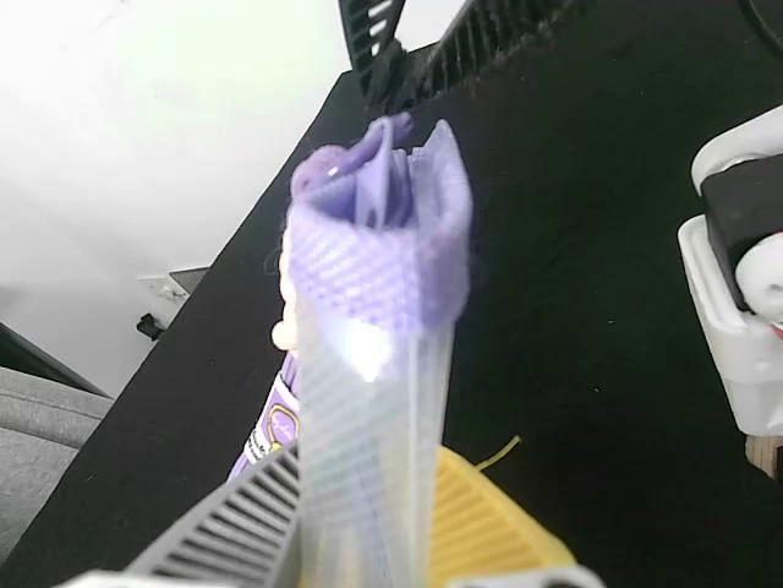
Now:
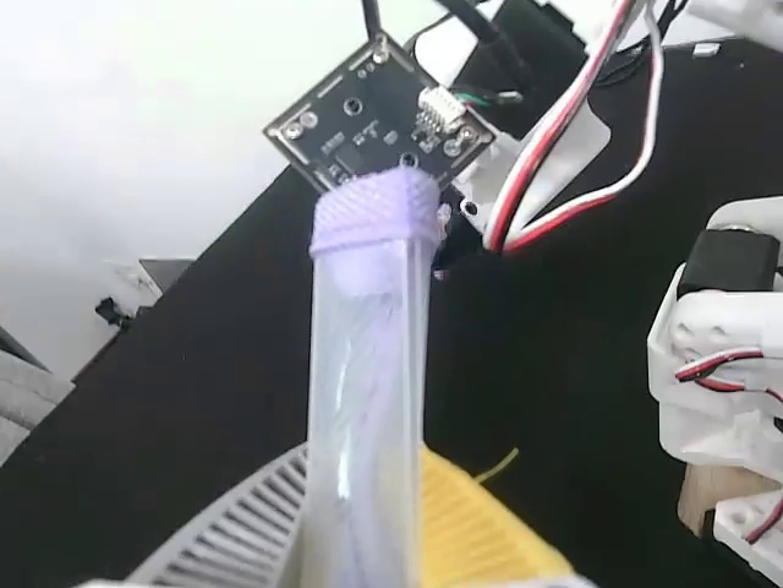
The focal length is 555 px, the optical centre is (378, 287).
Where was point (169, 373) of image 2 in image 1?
[193, 383]
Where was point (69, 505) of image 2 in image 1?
[115, 533]
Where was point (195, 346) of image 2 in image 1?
[214, 351]
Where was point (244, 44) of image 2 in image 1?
[219, 33]
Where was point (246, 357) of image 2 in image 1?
[266, 354]
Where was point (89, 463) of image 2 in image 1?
[130, 488]
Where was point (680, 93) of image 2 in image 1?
out of view
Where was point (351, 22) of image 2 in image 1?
out of view
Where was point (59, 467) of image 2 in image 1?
[102, 496]
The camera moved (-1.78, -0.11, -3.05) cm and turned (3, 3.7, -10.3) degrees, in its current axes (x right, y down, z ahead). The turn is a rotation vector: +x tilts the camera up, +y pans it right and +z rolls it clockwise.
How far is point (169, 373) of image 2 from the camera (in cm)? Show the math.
In image 1: (193, 383)
Lens distortion: small
With the camera's turn undone = (193, 383) rotated by (-3, -3.7, 10.3) degrees = (133, 377)
Parallax in x = 133 − 169 = -36 px
Pixels from centre = 133 − 378 = -245 px
Depth = (focal length × move right − pixels from centre × move ahead) ÷ parallax = (555 × (-1.78) − (-245) × (-3.05)) ÷ (-36) = (-987.9 − 747.25) ÷ (-36) = -1735.15 ÷ (-36) = 48.2 cm
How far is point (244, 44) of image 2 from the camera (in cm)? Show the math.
In image 1: (219, 33)
Lens distortion: small
With the camera's turn undone = (219, 33) rotated by (-3, -3.7, 10.3) degrees = (230, 36)
Parallax in x = 230 − 244 = -14 px
Pixels from centre = 230 − 378 = -148 px
Depth = (focal length × move right − pixels from centre × move ahead) ÷ parallax = (555 × (-1.78) − (-148) × (-3.05)) ÷ (-14) = (-987.9 − 451.4) ÷ (-14) = -1439.3 ÷ (-14) = 102.8 cm
